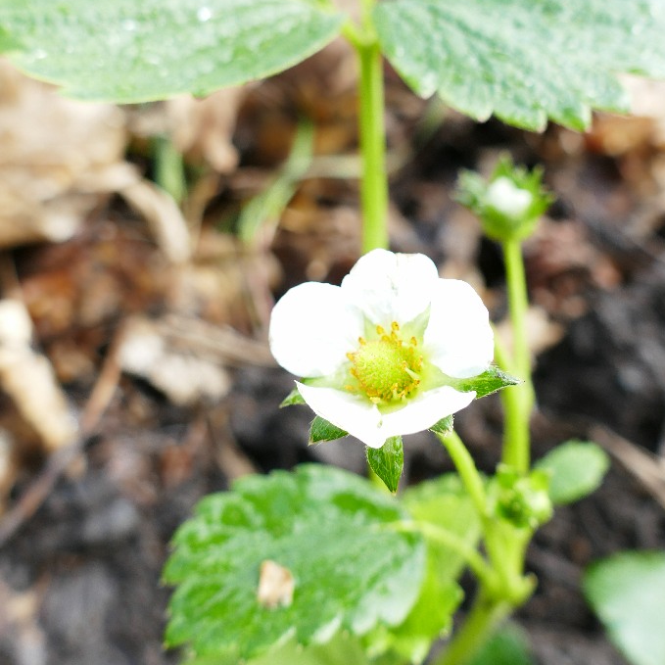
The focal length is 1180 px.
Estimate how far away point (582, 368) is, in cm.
20.8
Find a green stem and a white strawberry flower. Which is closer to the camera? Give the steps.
Green stem: at (518, 364), depth ≈ 15.0 cm
White strawberry flower: at (383, 346), depth ≈ 12.1 cm
Depths: 12.1 < 15.0
Answer: white strawberry flower
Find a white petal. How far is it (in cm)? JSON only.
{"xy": [391, 286], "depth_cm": 12.1}
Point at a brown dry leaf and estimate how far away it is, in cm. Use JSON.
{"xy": [169, 364], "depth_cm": 20.8}
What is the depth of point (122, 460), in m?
0.20
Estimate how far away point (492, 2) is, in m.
0.14
